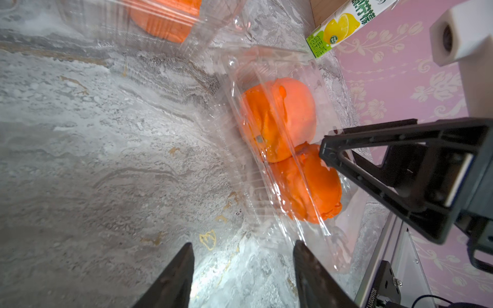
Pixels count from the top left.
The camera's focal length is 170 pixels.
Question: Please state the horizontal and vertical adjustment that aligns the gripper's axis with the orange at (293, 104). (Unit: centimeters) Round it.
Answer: Right: 4 centimeters, up: 6 centimeters.

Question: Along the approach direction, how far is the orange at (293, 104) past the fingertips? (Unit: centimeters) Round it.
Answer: 8 centimeters.

